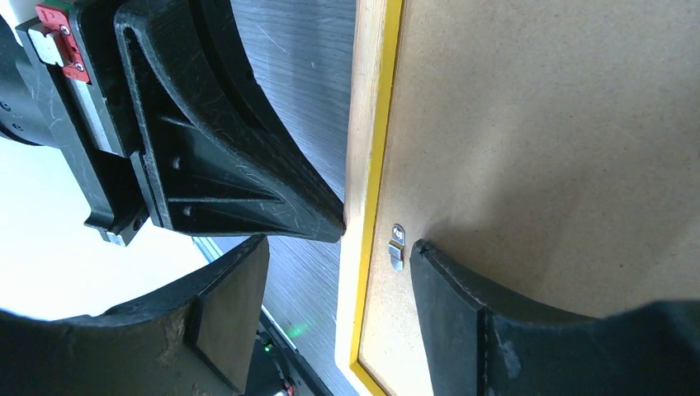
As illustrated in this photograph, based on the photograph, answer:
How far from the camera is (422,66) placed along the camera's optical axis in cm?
12.0

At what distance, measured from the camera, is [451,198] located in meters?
0.129

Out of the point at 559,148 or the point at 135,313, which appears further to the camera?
the point at 559,148

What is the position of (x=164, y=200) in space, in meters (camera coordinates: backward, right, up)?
(-0.145, -0.074, 0.001)

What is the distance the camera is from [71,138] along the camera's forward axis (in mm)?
113

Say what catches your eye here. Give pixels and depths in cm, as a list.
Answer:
- small metal clip [397, 245]: 16.2 cm

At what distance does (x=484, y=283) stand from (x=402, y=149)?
6.4 centimetres

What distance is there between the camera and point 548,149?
97 millimetres

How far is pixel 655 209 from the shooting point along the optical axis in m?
0.084

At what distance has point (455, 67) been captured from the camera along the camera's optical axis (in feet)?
0.365

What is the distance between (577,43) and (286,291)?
29.9cm

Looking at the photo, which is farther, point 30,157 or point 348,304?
point 30,157

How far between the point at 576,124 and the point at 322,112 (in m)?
0.128

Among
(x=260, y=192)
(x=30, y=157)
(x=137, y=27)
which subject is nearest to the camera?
(x=137, y=27)

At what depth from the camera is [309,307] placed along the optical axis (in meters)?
0.301

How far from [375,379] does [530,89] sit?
19.2 centimetres

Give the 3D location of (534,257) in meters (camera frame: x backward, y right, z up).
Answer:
(-0.111, 0.059, -0.017)

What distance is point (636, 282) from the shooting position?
9.2cm
